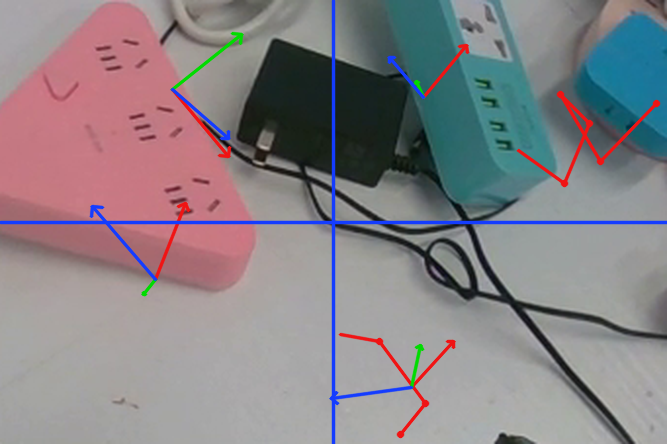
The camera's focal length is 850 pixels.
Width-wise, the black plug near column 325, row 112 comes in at 7 centimetres.
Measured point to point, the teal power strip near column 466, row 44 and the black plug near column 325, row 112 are 7 centimetres apart.
